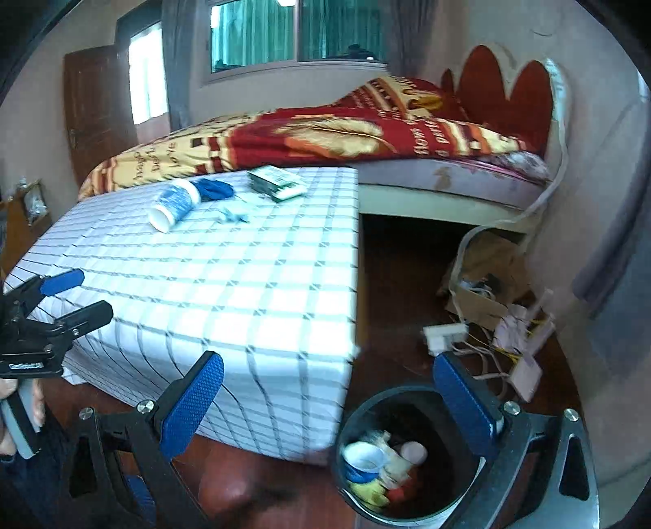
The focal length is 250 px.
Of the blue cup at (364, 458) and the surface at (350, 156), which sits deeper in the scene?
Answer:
surface at (350, 156)
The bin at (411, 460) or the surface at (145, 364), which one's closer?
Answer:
surface at (145, 364)
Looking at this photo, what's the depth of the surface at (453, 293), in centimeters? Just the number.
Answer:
70.6
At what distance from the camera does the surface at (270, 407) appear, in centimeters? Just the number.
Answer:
27.3
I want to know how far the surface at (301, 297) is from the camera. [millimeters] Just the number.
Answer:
237
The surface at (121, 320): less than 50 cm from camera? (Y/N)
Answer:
Y.
